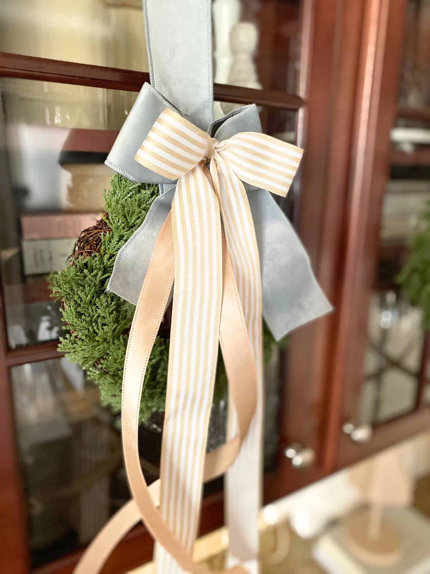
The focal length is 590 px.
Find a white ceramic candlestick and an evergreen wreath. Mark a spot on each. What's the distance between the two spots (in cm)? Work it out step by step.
White ceramic candlestick: at (243, 59), depth ≈ 74.4 cm
Evergreen wreath: at (111, 311), depth ≈ 60.2 cm
Offset across the image ≈ 34.6 cm
Depth offset = 74.4 − 60.2 = 14.2 cm
Straight-line distance = √(offset across the image² + depth offset²) = √(34.6² + 14.2²) = 37.4 cm
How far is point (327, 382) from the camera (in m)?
0.951
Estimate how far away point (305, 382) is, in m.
0.926
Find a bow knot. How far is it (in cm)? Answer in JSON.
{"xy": [232, 153], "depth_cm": 58.6}
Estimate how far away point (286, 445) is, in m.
0.930
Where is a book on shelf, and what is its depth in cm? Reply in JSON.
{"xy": [56, 225], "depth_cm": 66.5}
